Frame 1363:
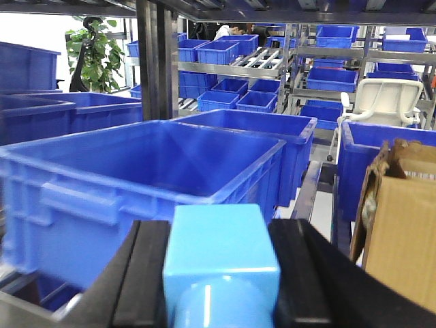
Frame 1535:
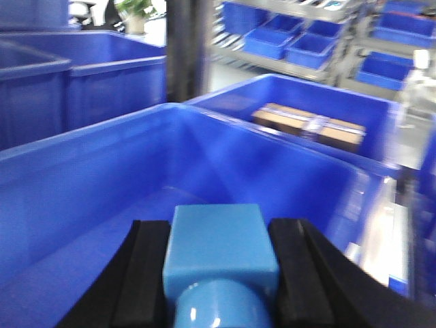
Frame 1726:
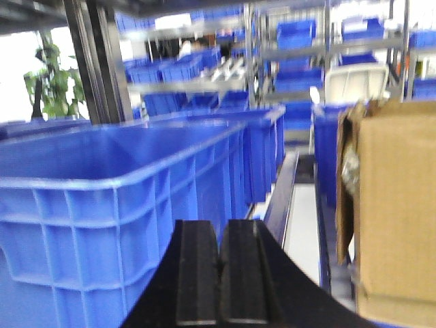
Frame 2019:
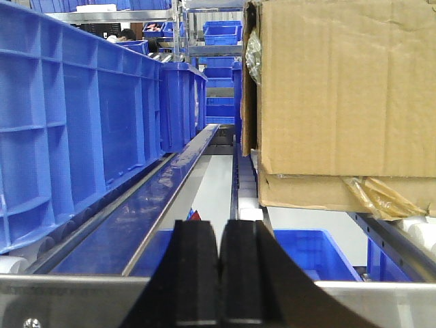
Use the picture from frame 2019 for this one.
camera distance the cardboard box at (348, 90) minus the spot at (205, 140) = -42.4 cm
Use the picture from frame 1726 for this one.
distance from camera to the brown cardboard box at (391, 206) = 28.8 cm
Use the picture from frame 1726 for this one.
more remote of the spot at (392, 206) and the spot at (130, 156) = the spot at (130, 156)
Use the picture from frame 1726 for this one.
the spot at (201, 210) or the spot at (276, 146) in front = the spot at (201, 210)
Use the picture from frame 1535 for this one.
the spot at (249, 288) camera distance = 8.8 cm
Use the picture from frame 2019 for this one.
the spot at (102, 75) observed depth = 35.8 cm
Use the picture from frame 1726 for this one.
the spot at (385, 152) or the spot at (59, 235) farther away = the spot at (385, 152)
